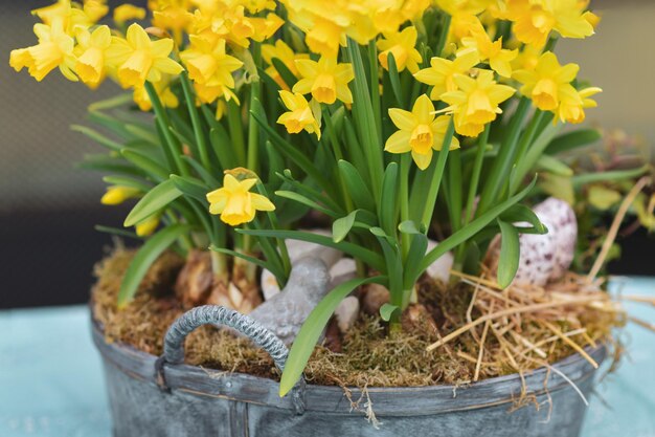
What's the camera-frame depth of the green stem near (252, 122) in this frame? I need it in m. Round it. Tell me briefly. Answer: Maybe 0.70 m.
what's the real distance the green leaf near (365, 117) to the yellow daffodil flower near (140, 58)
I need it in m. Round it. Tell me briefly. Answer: approx 0.12 m
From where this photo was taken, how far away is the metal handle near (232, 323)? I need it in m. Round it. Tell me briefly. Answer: Around 0.63 m.
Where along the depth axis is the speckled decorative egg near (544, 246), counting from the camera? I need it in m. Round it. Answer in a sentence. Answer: It's roughly 0.76 m from the lens.
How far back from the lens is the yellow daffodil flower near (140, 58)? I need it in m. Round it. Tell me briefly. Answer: Maybe 0.63 m.
